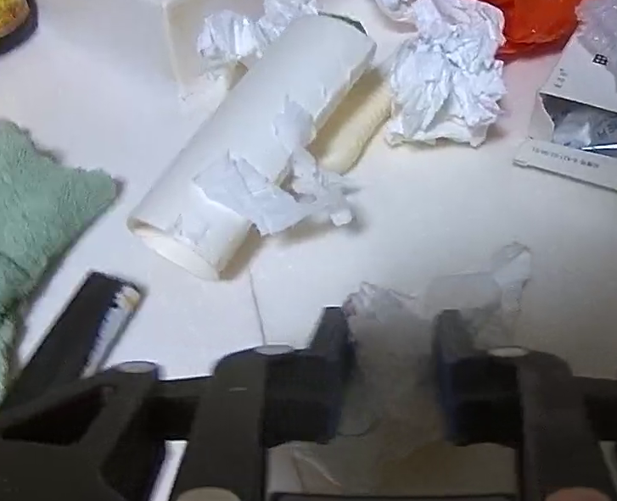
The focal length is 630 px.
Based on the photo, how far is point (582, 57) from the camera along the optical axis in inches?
9.72

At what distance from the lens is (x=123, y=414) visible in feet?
0.28

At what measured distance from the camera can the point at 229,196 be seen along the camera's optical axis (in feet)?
0.68

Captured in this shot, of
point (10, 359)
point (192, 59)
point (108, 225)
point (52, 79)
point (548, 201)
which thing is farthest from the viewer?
point (52, 79)

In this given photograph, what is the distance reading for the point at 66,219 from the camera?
24.0cm

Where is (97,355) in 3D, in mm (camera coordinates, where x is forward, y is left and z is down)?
(199, 70, 36)

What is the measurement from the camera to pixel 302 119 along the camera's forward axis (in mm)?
219

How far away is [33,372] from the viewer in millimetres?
193

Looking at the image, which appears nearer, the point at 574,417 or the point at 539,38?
the point at 574,417

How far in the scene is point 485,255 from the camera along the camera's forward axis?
0.21 metres

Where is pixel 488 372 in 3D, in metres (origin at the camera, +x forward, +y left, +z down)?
(0.101, -0.029, 0.021)

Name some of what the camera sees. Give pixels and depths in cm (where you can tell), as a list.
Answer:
- table [581, 242]: 21.1 cm
- clear plastic scrap [451, 303]

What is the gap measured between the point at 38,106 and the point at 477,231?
248 mm

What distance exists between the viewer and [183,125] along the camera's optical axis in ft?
0.96

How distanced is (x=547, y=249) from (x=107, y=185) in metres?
0.18

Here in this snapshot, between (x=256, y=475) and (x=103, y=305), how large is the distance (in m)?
0.15

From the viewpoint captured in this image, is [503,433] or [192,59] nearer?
[503,433]

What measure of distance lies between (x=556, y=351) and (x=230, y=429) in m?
0.13
